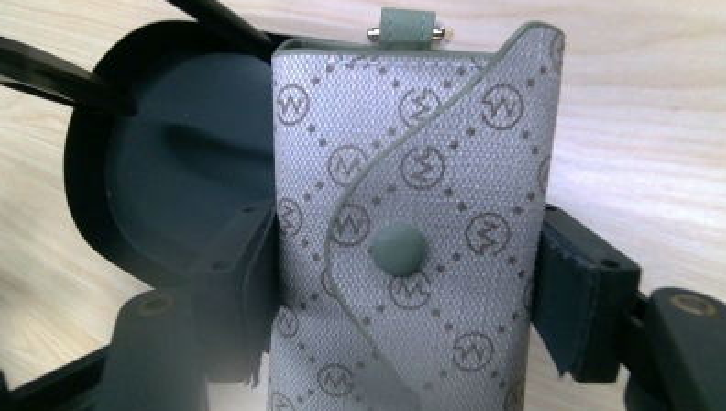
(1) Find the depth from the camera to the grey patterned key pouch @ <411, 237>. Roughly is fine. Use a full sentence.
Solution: Looking through the camera, the grey patterned key pouch @ <411, 237> is about 7 cm away.
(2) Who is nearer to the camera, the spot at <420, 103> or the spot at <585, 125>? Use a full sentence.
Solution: Comparing the spot at <420, 103> with the spot at <585, 125>, the nearer to the camera is the spot at <420, 103>.
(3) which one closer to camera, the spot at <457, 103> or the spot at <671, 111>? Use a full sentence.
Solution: Of the spot at <457, 103> and the spot at <671, 111>, the one in front from the camera's view is the spot at <457, 103>.
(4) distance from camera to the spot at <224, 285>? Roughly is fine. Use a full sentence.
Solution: The range from the camera to the spot at <224, 285> is 7 cm.
